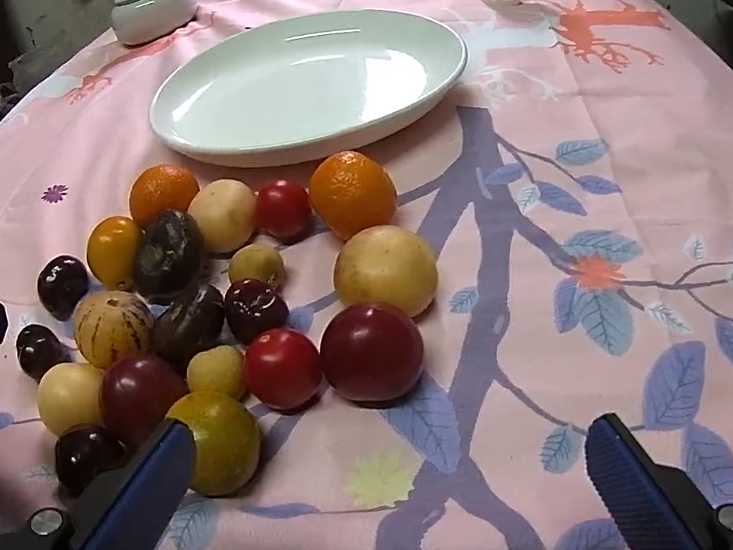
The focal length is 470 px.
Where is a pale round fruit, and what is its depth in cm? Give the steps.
Position in the image: (388, 265)
Edges: (337, 259), (437, 277)
Span in pixels = sqrt((437 - 337)^2 + (277 - 259)^2) = 102 px
Physical span ≈ 4.5 cm
Distance = focal length * physical span / span in pixels = 470 * 4.5 / 102 = 20.7 cm
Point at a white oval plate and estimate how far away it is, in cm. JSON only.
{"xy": [312, 87], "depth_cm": 35.8}
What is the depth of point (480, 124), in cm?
30.8
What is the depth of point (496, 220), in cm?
24.8
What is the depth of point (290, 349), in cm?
17.4
